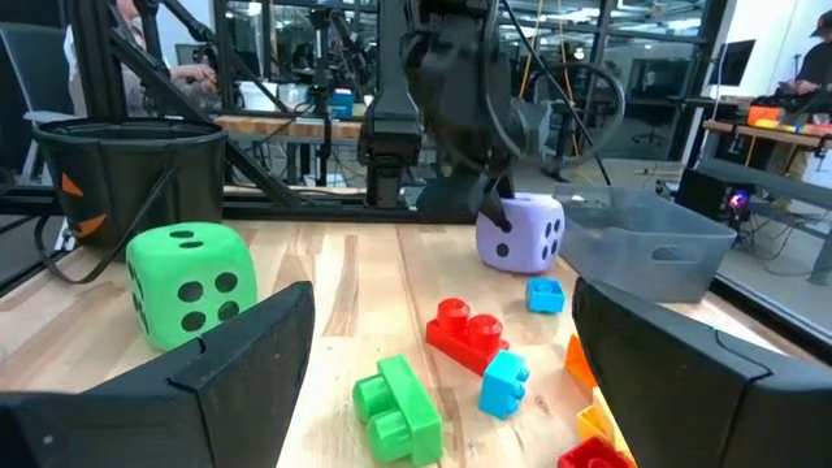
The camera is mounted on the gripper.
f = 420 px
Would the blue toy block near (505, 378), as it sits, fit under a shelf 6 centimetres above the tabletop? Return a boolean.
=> true
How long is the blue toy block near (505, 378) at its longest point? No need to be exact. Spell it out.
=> four centimetres
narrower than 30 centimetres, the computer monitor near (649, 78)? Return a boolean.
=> false
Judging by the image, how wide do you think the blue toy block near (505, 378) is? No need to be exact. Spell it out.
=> three centimetres
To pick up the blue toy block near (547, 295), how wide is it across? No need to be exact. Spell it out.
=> four centimetres
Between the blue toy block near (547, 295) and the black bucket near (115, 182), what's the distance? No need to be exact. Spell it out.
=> forty-three centimetres
